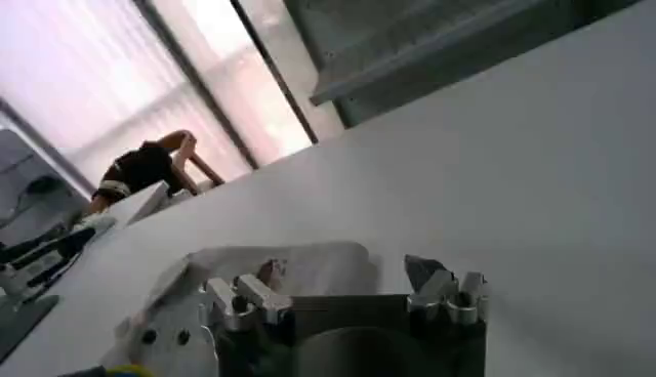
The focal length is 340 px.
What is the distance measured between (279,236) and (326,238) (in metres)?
0.077

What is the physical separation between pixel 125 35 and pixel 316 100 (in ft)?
4.220

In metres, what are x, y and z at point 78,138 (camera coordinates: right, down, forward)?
(-1.633, -0.361, 2.163)

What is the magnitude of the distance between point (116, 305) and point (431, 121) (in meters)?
0.524

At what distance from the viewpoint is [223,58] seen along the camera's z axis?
5.535ft

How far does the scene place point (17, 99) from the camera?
204.9cm

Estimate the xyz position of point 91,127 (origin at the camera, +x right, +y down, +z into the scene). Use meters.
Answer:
(-1.501, -0.421, 2.100)

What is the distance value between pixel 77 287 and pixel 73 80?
6.007 feet

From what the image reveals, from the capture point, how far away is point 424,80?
1.372 metres

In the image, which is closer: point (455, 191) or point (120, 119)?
point (455, 191)

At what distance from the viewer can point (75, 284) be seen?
2.146 feet

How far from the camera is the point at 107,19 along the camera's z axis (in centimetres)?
169.0

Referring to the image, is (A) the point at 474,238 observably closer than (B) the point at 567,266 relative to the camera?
No

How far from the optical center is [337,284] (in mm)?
304

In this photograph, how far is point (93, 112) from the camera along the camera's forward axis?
2031mm

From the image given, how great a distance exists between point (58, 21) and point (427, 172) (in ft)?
7.244

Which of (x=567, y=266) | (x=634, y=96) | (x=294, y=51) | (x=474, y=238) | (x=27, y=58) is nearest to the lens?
(x=567, y=266)

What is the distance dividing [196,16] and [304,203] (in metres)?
1.541

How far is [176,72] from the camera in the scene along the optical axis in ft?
5.885

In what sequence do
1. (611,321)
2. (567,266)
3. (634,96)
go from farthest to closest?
(634,96)
(567,266)
(611,321)

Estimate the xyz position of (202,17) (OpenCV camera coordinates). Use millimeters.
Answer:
(-610, -833, 1586)

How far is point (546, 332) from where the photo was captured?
19.4 centimetres

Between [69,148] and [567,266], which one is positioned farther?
[69,148]
